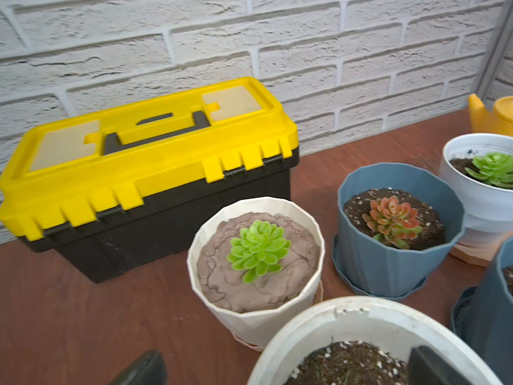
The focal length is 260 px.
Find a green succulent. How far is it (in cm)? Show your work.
Pixel: (262, 245)
Edges: (232, 265), (283, 237)
Apparent span = sqrt((283 - 232)^2 + (265 - 237)^2) = 58 px
True span ≈ 5.9 cm
Depth = focal length * true span / apparent span = 260 * 5.9 / 58 = 26.4 cm
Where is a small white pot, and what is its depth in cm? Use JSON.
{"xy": [374, 320], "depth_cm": 20.3}
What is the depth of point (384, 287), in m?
0.313
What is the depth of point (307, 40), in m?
0.482
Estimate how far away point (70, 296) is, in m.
0.385
